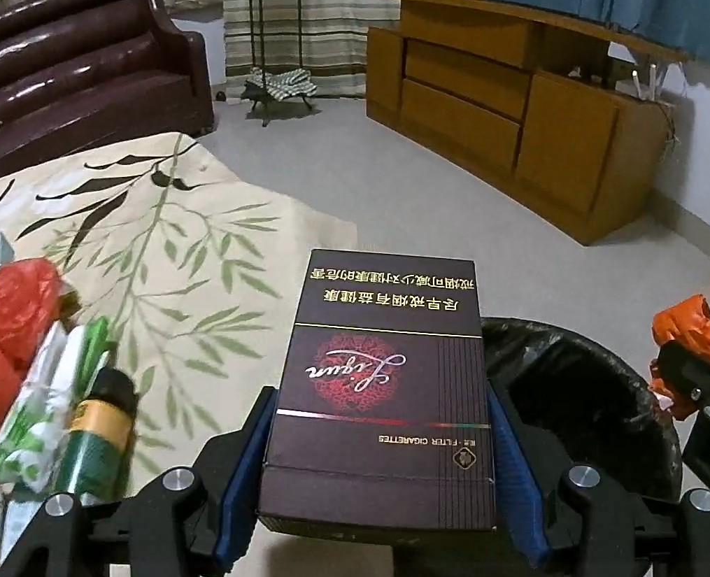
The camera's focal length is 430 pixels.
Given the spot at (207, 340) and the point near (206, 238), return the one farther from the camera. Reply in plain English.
Ranking the spot at (207, 340) and the point near (206, 238) by depth, the farther comes out as the point near (206, 238).
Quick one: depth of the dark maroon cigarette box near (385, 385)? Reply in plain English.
In this image, the depth of the dark maroon cigarette box near (385, 385) is roughly 10.6 cm.
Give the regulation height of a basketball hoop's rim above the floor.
10 feet (about 3.05 metres)
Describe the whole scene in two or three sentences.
A gripper holds a dark cigarette box with Chinese text beside a table covered with a leaf-patterned cloth. A black-lined bin sits below it, and a small bottle and some packets lie on the left of the table. Behind are a dark leather sofa, a striped curtain and a wooden cabinet on a pale floor.
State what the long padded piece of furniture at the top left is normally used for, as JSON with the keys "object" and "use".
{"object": "sofa", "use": "sitting or lounging on"}
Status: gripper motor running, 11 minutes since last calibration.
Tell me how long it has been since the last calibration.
It has been 11 minutes since the last calibration.
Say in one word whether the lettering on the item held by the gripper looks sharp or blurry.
Sharp
